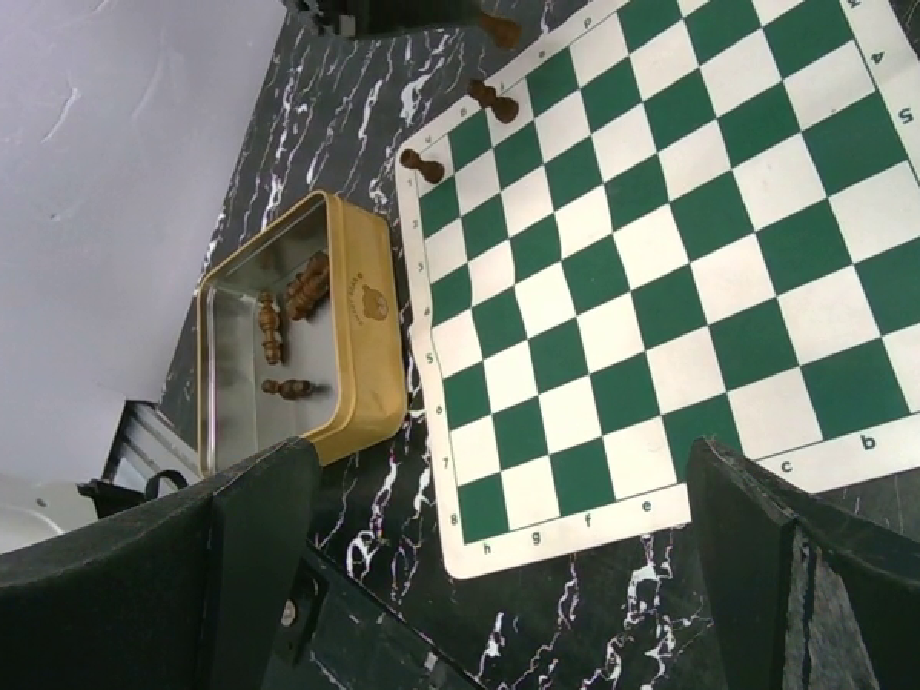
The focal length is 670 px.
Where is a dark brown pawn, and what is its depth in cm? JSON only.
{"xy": [484, 92], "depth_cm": 43.4}
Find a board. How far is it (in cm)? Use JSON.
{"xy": [710, 260], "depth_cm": 34.8}
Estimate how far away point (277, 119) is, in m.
0.659
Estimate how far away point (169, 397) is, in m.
0.698
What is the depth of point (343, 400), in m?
0.429
